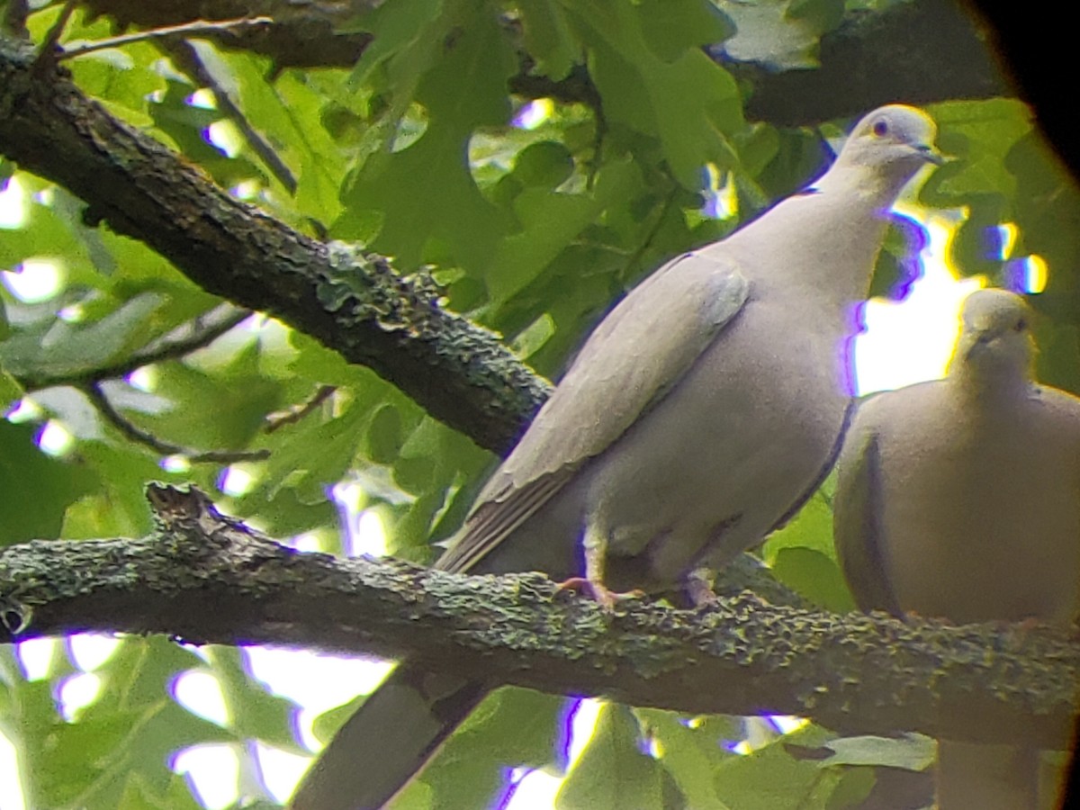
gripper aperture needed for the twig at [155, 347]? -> Looks like 0.4 inches.
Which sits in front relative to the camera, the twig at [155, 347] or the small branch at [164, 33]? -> Should be the small branch.
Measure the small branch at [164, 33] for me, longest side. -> 3.3 inches end to end.
